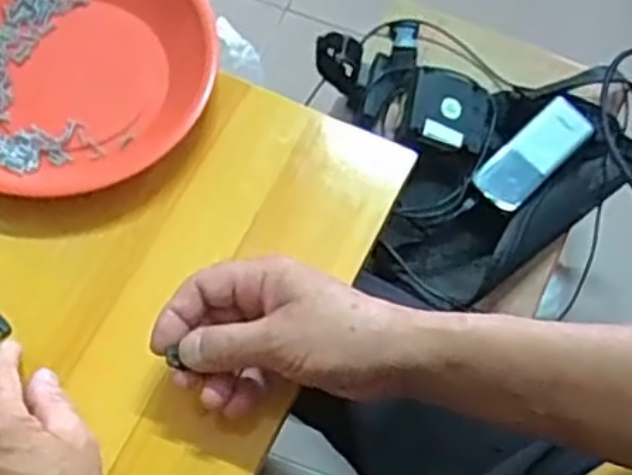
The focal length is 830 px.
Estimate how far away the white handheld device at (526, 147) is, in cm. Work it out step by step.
Endpoints: (487, 200), (579, 109)
Physical size ≈ 12.5 cm
Size in the image = √((579 − 487)² + (200 − 109)²) = 129 px
Depth = focal length × physical size / size in the image = 830 × 12.5 / 129 = 80.4 cm
